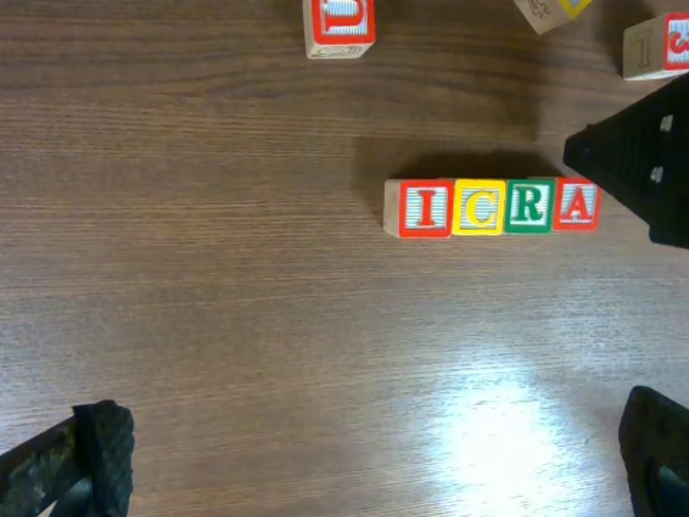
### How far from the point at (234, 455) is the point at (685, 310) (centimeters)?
It comes to 32.7 cm.

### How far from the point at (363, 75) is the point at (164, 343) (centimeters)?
It comes to 18.5 cm.

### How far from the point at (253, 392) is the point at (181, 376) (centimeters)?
It comes to 4.2 cm.

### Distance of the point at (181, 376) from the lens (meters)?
Roughly 0.268 m.

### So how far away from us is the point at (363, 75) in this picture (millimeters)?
Estimated at 255 mm.

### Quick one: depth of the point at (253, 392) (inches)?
Around 10.9 in.

